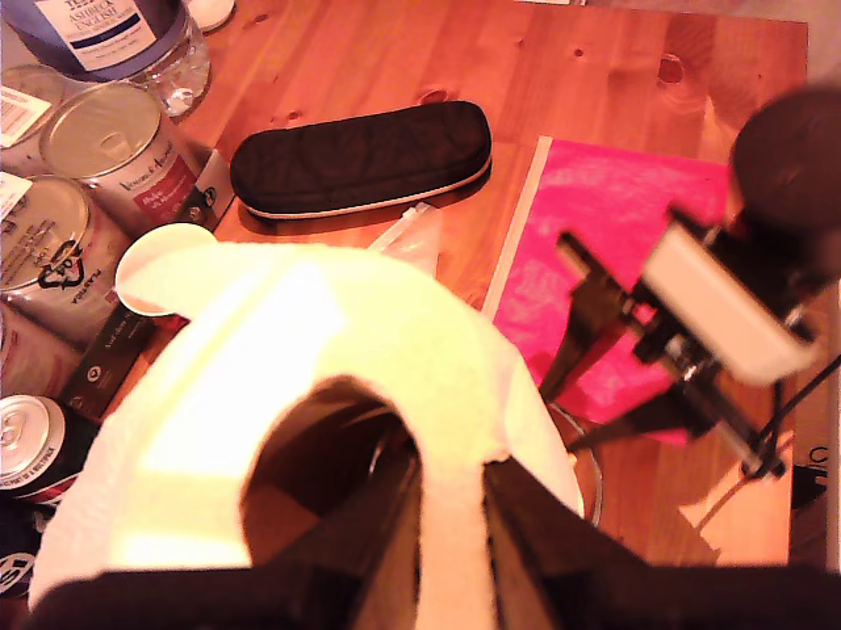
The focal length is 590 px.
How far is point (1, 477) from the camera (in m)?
0.36
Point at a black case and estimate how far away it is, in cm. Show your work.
Pixel: (362, 158)
Edges: (231, 184), (492, 141)
Size in pixels = √((492 − 231)² + (184 − 141)²) = 265 px
Actual size ≈ 23.4 cm
Depth = focal length × actual size / size in pixels = 590 × 23.4 / 265 = 52.1 cm
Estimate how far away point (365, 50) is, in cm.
65.4
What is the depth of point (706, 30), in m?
0.60
